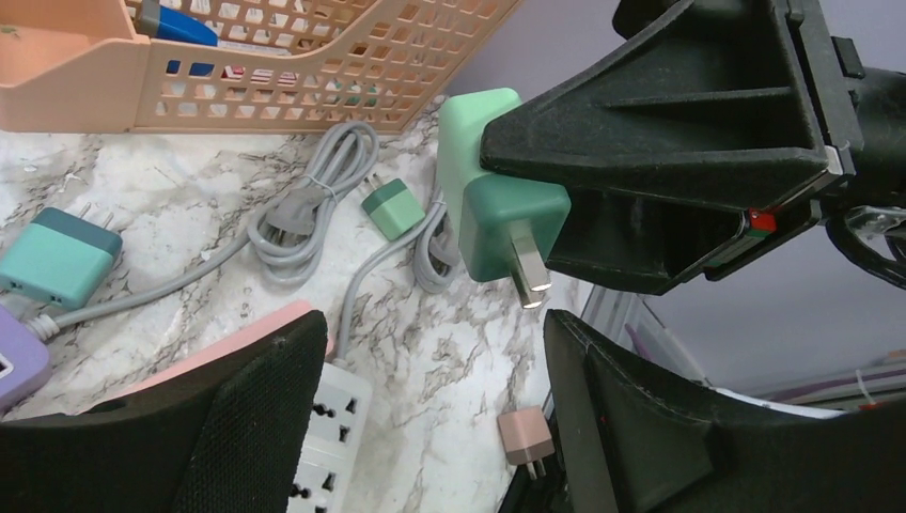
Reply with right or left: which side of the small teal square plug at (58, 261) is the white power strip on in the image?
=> right
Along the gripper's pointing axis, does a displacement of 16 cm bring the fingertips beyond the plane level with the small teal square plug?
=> yes
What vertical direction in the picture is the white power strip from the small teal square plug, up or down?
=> down
